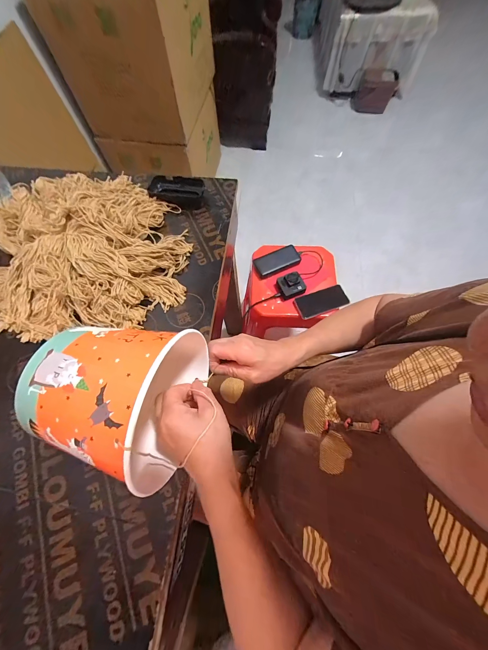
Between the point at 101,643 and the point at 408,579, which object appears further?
the point at 101,643

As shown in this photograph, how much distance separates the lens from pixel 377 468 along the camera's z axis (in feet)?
0.63

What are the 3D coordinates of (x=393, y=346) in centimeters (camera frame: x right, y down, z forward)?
(17.3, 2.5, 27.5)

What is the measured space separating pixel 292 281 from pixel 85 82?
3.349 feet

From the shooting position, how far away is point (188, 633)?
64.7 centimetres

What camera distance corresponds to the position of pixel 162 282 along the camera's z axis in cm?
39.9

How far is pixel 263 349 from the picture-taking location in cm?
33.6

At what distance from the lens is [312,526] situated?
21.7 centimetres

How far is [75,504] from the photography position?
0.29m

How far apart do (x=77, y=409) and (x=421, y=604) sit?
26.7 centimetres

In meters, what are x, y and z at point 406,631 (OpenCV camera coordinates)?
(0.094, 0.177, 0.138)

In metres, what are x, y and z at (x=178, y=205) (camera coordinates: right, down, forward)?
(-0.130, -0.235, 0.469)

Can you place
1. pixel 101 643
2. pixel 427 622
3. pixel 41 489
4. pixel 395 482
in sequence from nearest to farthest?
1. pixel 427 622
2. pixel 395 482
3. pixel 101 643
4. pixel 41 489

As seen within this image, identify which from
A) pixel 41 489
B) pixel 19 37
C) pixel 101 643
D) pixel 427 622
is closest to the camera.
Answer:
pixel 427 622

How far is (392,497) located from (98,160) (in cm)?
156.4

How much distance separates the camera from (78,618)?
251mm

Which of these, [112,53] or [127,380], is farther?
[112,53]

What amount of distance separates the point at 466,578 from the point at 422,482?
0.04m

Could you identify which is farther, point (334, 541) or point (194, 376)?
point (194, 376)

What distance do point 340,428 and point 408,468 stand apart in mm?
82

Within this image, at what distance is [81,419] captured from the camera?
19.9 centimetres

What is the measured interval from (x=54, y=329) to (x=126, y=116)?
1.04 metres

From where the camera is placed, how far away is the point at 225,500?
242 mm
